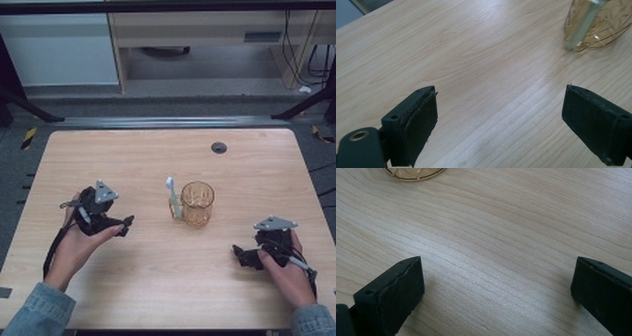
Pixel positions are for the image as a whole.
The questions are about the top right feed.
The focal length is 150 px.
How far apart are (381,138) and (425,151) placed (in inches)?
4.87

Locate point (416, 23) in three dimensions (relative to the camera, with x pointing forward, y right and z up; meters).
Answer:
(0.284, -0.127, 0.114)

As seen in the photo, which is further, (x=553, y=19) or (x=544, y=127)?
(x=553, y=19)

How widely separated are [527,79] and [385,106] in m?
0.196

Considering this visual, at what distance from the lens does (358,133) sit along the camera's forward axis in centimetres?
6.2

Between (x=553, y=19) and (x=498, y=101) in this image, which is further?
(x=553, y=19)

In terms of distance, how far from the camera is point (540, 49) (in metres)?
0.218

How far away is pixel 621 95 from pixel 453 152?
201 mm

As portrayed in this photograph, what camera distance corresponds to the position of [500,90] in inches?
7.64

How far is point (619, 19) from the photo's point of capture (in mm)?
164

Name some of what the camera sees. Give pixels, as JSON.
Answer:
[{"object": "glass", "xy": [612, 20]}]

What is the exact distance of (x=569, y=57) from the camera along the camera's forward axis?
8.10 inches

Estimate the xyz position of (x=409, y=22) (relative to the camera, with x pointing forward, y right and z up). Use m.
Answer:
(0.290, -0.145, 0.119)

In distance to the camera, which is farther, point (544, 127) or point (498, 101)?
point (498, 101)

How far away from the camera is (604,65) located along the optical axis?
194mm

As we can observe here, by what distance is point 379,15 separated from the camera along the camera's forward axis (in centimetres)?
31.4

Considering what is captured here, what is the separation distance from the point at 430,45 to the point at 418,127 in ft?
0.673

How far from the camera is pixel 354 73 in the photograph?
0.799 ft
